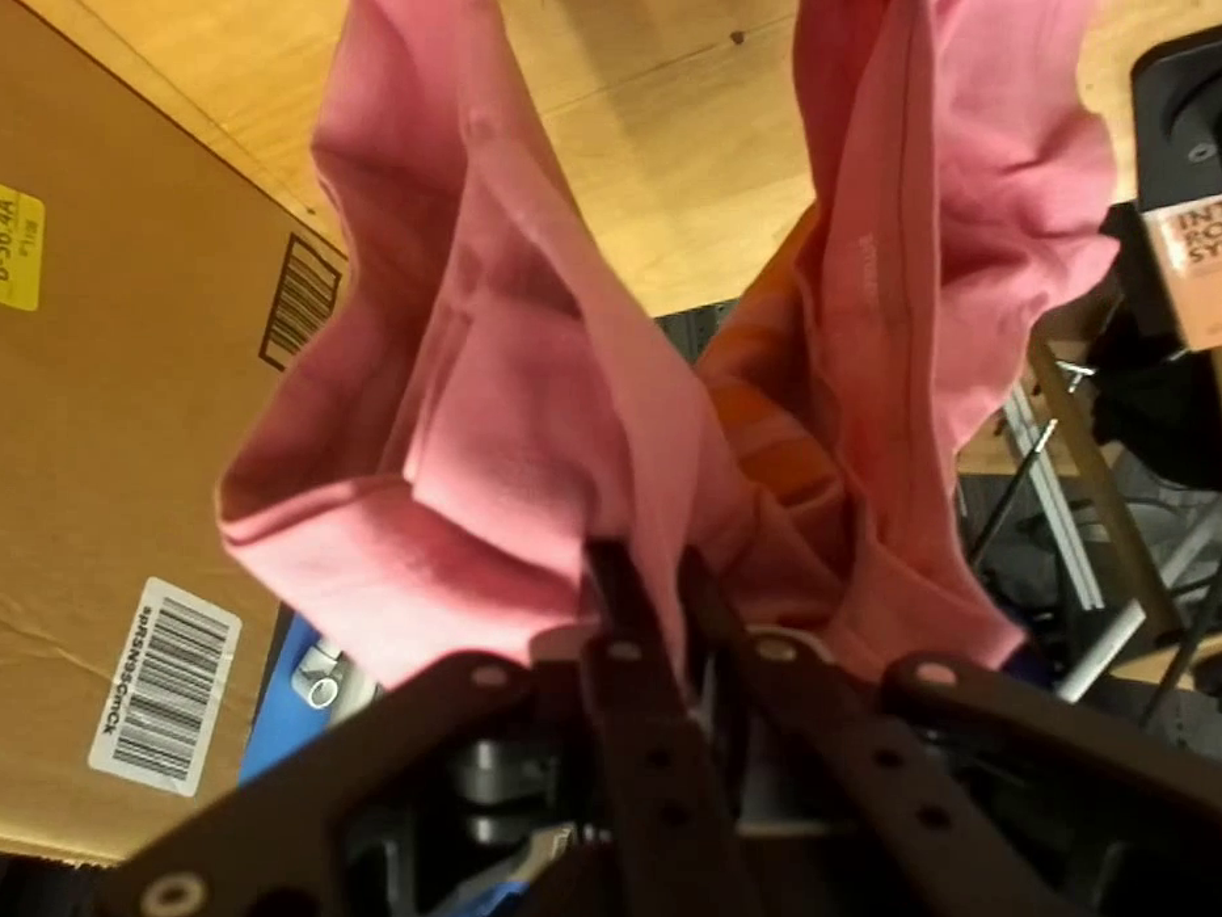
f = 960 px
> Along whichever side is longest, how long is the barcode label?
(a) 7.6 centimeters
(b) 1.0 centimeters
(c) 2.0 centimeters
(d) 3.9 centimeters
(a)
> I want to know how far the barcode label is from the camera.
(a) 80.9 centimeters
(b) 171.9 centimeters
(c) 38.1 centimeters
(c)
